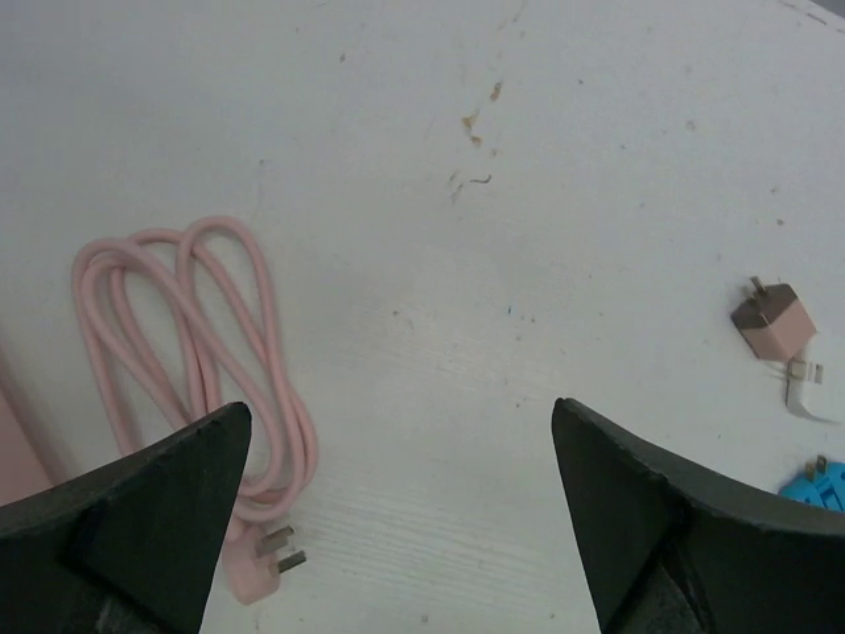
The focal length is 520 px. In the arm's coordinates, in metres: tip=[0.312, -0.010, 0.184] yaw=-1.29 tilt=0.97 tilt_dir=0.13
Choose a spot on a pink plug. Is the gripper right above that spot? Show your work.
Pink plug: at (254, 568)
Going straight down, the gripper lands at: (350, 391)
Gap right in the image ≈ -0.050 m
Gap up in the image ≈ -0.091 m
Image right, in the arm's axes = (cos(yaw), sin(yaw)) = (cos(-1.29), sin(-1.29)) = (0.277, -0.961)
Image up, in the arm's axes = (-sin(yaw), cos(yaw)) = (0.961, 0.277)
Move = gap right · image right + gap up · image up = -0.050 · (0.277, -0.961) + (-0.091) · (0.961, 0.277) = (-0.101, 0.023) m
Target = tip + move = (0.312, -0.010) + (-0.101, 0.023) = (0.211, 0.013) m
Distance to move = √((-0.101)² + 0.023²) = 0.104 m
Lined up (within 0.02 m)? 0.104 ≥ 0.02, so no
